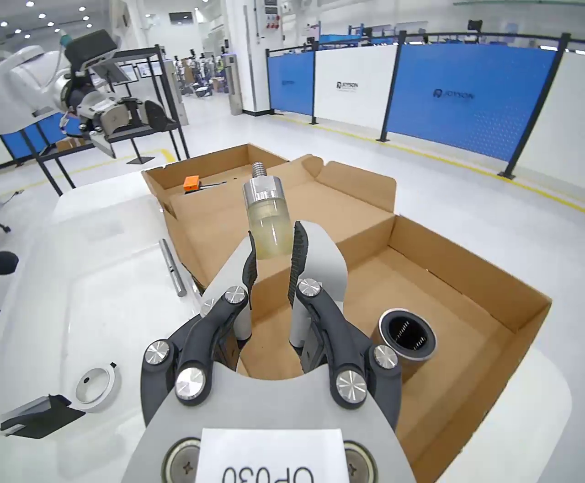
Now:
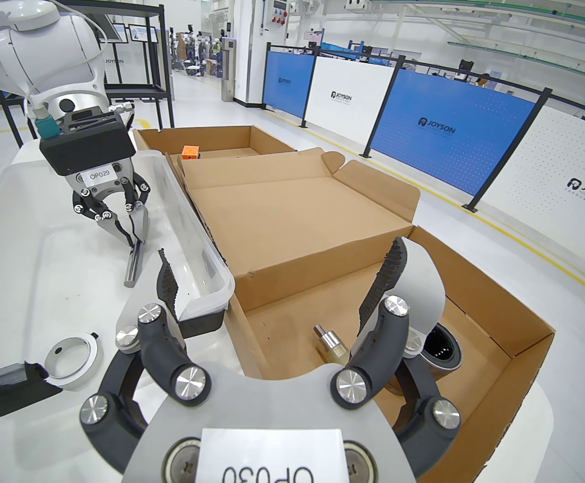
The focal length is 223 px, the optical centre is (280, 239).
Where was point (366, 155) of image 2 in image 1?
[384, 139]
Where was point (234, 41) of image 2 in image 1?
[233, 56]
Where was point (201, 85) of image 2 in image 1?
[211, 104]
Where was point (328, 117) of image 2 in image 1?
[337, 109]
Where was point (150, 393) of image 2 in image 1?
hidden
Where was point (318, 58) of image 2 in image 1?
[317, 53]
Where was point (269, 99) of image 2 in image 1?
[276, 103]
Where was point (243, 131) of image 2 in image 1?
[241, 151]
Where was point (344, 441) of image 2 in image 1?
on the gripper
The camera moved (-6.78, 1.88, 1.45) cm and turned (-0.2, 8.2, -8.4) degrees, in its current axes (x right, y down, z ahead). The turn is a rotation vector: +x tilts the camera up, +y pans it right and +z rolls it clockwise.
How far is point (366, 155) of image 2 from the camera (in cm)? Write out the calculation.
Match in image 1: (384, 139)
Lens distortion: small
With the camera's turn undone = (384, 139) rotated by (0.2, -8.2, 8.4) degrees = (360, 157)
Disparity in x = 360 - 366 = -6 px, too small to triangulate
Depth ≈ 289.9 cm
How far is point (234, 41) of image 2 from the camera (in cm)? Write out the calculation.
Match in image 1: (233, 56)
Lens distortion: too large to triangulate
Depth ≈ 387.4 cm
